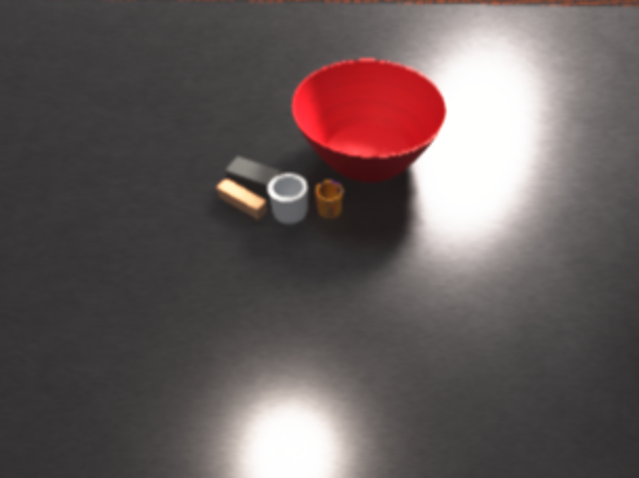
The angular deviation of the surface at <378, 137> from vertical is 89°.
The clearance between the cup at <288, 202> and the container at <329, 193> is 12 millimeters.
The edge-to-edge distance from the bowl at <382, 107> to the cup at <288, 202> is 39 millimeters.
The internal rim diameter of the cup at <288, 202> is 39 millimeters.
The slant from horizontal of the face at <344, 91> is 63°.
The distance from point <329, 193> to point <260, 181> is 89 millimeters.
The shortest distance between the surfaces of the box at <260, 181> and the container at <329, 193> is 59 millimeters.
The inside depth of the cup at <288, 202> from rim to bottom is 40 millimeters.
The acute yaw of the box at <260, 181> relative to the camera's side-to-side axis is 26°.
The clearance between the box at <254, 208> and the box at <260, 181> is 10 millimeters.
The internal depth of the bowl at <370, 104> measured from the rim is 80 millimeters.
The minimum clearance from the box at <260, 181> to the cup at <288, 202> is 10 millimeters.
